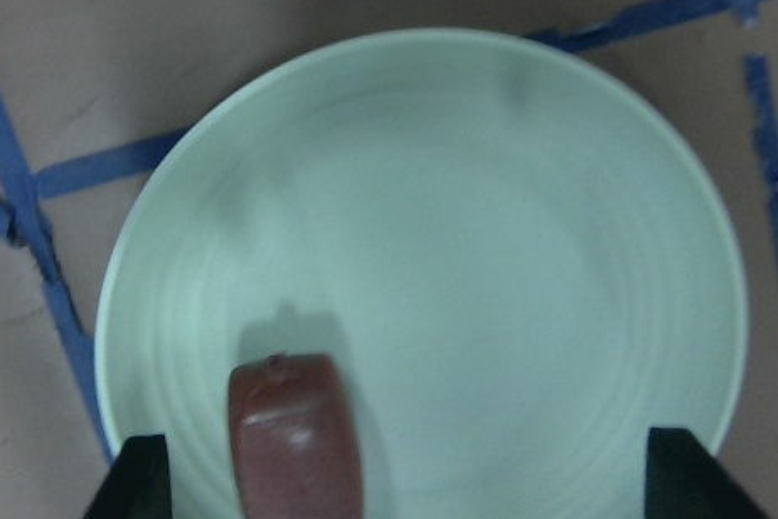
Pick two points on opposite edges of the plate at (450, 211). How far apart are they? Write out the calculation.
Physical size ≈ 19.3 cm
Edge pixels: (101, 301), (745, 301)
Size in the image = 745 − 101 = 644 px
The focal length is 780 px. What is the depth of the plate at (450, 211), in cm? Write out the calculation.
Depth = focal length × physical size / size in the image = 780 × 19.3 / 644 = 23.4 cm
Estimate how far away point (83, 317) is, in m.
0.246
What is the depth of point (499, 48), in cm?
22.0
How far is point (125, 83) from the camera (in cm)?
23.5
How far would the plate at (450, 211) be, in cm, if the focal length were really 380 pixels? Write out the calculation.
Depth = focal length × physical size / size in the image = 380 × 19.3 / 644 = 11.4 cm
